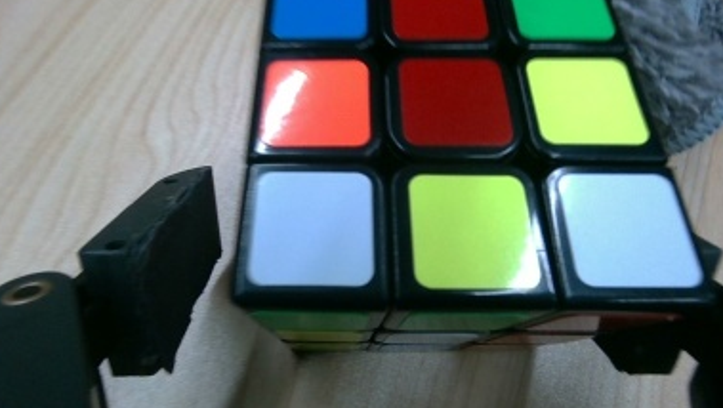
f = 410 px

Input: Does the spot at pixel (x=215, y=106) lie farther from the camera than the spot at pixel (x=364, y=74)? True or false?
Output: true
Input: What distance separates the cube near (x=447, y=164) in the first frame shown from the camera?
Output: approx. 6.0 cm
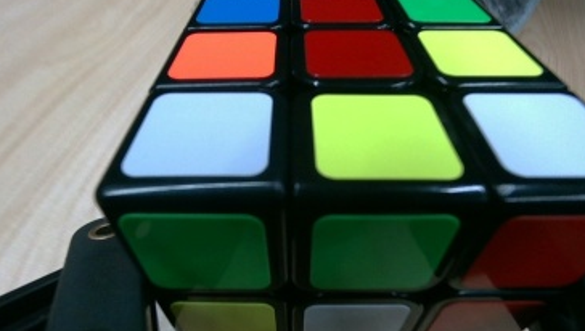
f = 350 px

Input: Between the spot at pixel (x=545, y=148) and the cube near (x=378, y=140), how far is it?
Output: approx. 2.4 cm
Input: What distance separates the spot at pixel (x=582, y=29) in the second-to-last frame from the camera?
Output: approx. 7.0 cm
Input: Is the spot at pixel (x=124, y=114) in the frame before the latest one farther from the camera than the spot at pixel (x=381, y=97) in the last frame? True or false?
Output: true
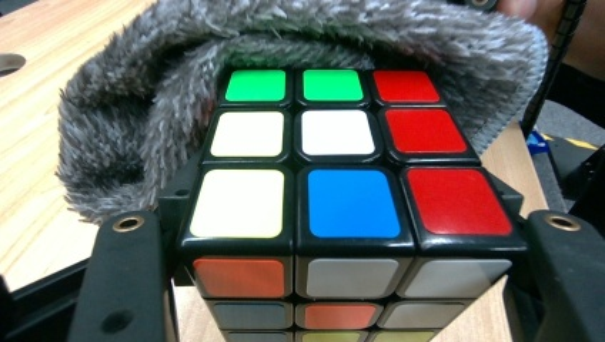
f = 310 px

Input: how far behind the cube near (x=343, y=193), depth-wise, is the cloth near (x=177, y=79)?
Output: approx. 4.4 cm
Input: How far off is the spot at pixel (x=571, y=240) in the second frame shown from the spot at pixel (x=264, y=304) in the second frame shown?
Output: approx. 5.1 cm
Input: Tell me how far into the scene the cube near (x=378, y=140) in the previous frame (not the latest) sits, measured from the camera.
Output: approx. 5.2 cm
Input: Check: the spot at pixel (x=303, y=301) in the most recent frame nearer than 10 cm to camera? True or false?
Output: true
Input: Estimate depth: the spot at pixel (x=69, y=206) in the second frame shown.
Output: approx. 13.1 cm
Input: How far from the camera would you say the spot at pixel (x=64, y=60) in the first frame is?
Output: approx. 12.9 cm
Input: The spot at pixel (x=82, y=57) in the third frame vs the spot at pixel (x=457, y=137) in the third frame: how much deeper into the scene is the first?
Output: approx. 24.5 cm
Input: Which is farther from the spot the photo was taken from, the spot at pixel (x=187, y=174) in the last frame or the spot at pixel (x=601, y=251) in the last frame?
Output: the spot at pixel (x=187, y=174) in the last frame
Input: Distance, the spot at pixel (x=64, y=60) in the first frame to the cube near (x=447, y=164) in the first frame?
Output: approx. 13.6 cm
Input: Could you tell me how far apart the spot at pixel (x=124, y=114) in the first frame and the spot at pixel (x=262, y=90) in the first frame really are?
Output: approx. 8.1 cm
